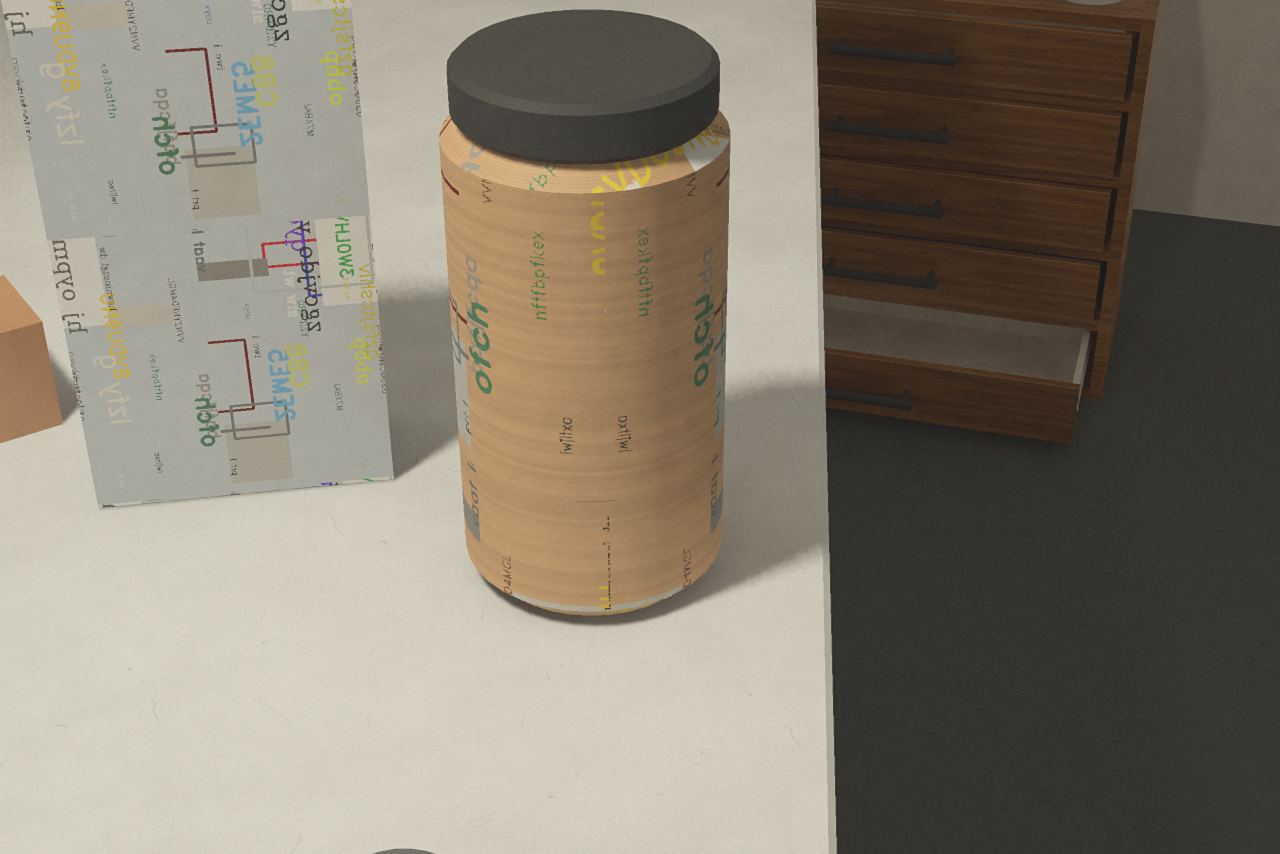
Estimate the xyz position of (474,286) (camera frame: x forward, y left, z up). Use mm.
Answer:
(466, 41, 34)

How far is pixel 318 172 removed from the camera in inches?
20.16

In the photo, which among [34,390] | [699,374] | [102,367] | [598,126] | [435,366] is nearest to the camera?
[598,126]

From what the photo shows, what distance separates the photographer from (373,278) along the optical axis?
532mm

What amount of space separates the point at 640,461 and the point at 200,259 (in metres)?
0.137

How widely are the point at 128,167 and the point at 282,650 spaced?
5.27 inches

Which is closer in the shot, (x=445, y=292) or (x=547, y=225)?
(x=547, y=225)

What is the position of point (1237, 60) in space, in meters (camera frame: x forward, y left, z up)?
(2.647, -0.833, 0.511)

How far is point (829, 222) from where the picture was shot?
2.332 m

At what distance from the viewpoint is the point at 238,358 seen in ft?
1.763

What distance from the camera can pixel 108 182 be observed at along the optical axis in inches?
19.82

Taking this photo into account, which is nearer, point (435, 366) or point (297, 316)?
point (297, 316)

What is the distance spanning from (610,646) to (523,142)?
14.0 centimetres

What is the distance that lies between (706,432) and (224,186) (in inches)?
5.73

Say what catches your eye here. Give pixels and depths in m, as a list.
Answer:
- jar [588,304]: 0.455 m

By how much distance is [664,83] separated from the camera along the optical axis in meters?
0.443

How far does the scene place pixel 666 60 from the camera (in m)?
0.455

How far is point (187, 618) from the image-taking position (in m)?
0.512
